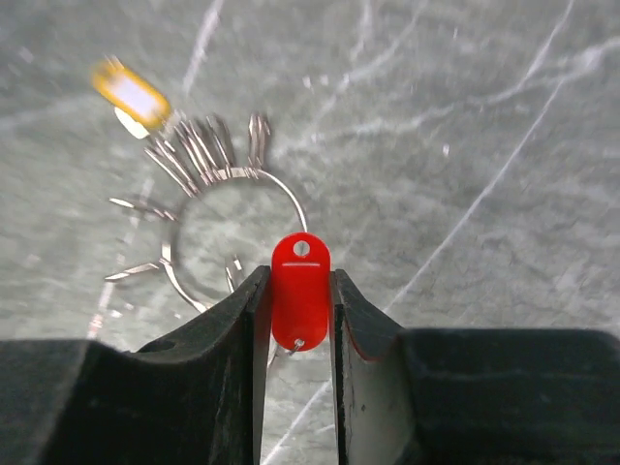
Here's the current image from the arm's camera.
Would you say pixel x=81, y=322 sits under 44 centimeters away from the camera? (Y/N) Y
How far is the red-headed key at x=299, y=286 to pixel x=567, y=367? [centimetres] 11.3
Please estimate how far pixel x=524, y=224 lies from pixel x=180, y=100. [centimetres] 21.9
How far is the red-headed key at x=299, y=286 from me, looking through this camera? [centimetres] 14.1
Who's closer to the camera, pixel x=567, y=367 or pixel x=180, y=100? pixel x=567, y=367
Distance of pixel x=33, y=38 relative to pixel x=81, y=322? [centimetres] 17.7
